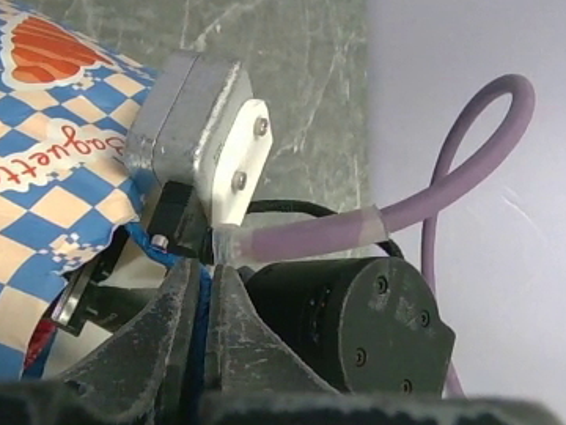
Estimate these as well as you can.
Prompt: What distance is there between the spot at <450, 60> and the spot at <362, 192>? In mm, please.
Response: 233mm

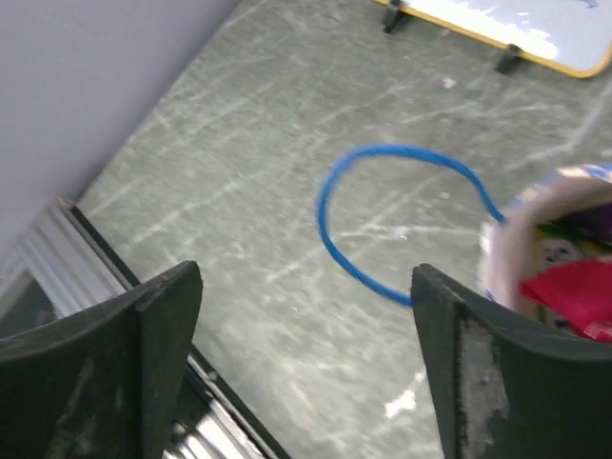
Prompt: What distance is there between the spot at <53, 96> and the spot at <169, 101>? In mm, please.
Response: 142mm

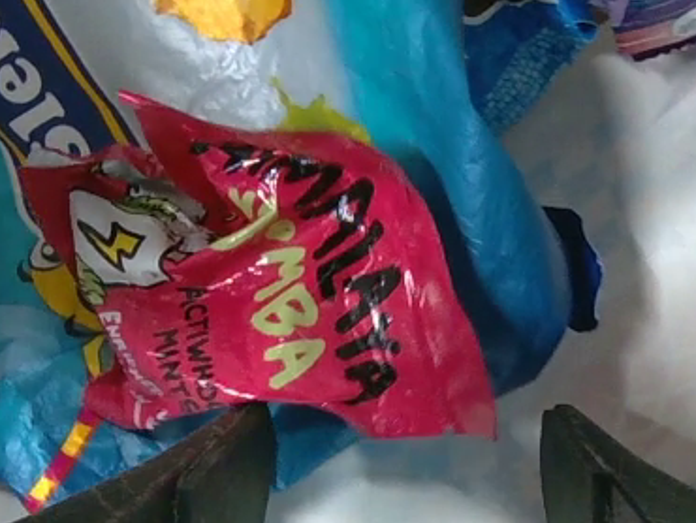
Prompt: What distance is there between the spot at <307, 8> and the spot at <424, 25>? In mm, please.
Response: 33mm

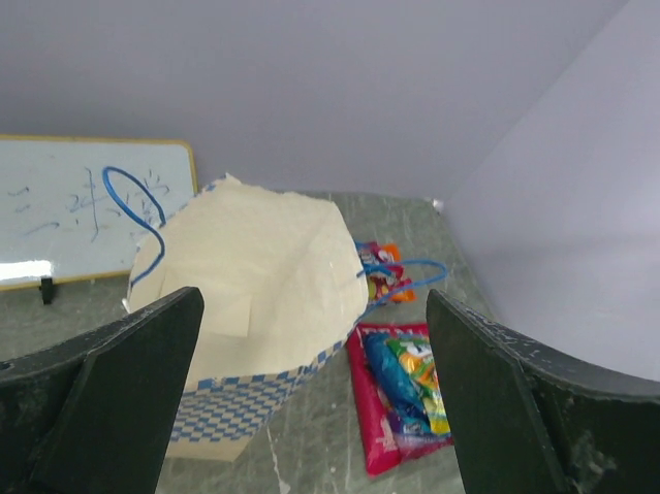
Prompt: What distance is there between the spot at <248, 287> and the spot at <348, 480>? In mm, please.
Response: 343mm

